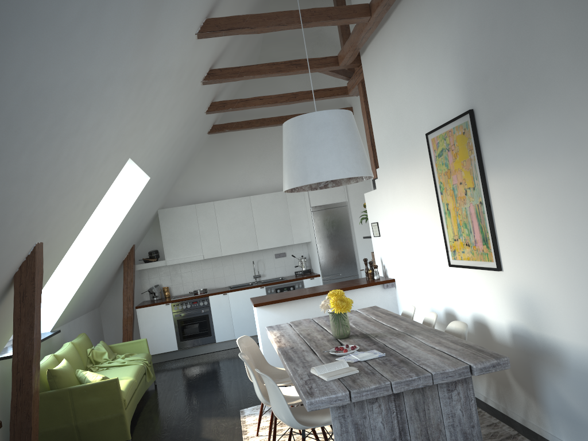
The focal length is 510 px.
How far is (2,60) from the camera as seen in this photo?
6.92 ft

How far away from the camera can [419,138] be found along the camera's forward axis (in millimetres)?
4688

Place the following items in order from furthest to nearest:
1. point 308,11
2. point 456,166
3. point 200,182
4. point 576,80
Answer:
point 200,182 > point 308,11 > point 456,166 > point 576,80

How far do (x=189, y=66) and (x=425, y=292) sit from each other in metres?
3.22

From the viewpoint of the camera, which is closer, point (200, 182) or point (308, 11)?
point (308, 11)

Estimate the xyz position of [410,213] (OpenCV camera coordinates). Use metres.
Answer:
(1.19, -0.07, 5.19)

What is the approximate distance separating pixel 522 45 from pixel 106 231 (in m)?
4.91

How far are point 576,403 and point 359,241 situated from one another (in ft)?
17.7

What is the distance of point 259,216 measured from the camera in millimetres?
8418

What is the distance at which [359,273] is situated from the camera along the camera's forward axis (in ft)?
27.2

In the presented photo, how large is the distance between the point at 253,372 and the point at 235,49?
429 centimetres

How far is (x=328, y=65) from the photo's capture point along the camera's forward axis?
235 inches

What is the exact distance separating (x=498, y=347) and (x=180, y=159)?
5.20 meters

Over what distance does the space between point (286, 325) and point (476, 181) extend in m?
2.18

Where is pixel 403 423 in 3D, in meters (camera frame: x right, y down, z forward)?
(0.62, 1.14, 2.85)

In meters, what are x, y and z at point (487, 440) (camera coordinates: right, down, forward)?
(1.33, 1.52, 3.51)

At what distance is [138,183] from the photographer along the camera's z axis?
20.4 ft

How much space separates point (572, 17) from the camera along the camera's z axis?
2608 mm

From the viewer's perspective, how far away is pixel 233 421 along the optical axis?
15.5ft

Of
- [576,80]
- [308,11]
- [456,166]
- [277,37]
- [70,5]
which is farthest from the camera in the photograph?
[277,37]

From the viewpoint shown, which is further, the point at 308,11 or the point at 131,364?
the point at 131,364

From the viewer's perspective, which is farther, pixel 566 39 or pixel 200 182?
pixel 200 182

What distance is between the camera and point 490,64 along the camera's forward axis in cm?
339
